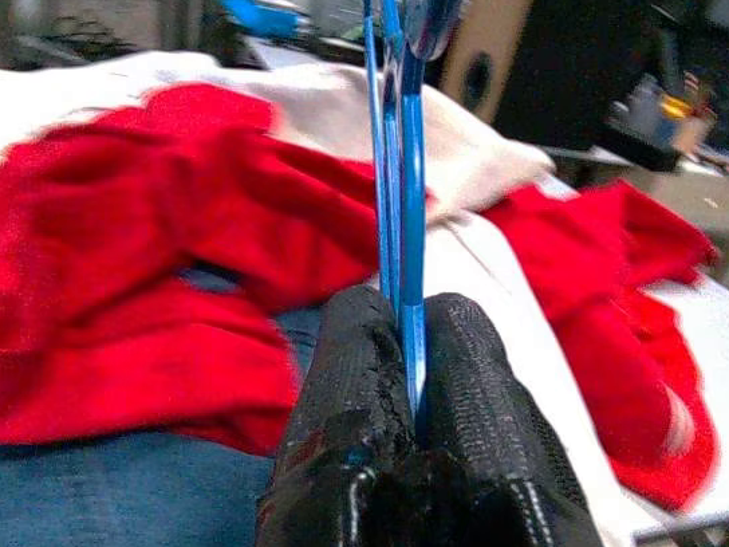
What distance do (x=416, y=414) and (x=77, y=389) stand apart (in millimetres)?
148

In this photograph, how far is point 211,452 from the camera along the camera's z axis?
0.18 meters

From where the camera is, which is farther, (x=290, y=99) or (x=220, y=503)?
(x=290, y=99)

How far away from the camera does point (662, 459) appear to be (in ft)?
1.06

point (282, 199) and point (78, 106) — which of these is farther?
point (78, 106)

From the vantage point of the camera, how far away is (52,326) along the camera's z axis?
187 millimetres

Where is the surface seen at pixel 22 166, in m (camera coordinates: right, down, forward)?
(-0.165, -0.051, 0.261)

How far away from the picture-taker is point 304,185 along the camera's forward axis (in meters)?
0.24

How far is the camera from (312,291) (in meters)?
0.25

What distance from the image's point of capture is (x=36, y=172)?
24.3cm

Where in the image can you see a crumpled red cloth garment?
(161,271)

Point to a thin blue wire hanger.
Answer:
[405, 164]

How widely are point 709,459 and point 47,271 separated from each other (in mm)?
379

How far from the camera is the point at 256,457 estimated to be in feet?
0.60

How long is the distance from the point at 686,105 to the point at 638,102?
10.6 centimetres

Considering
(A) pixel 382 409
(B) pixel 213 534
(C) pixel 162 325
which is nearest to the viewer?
(A) pixel 382 409

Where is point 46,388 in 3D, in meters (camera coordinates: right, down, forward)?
(-0.102, 0.037, 0.173)

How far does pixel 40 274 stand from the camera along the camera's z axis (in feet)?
0.65
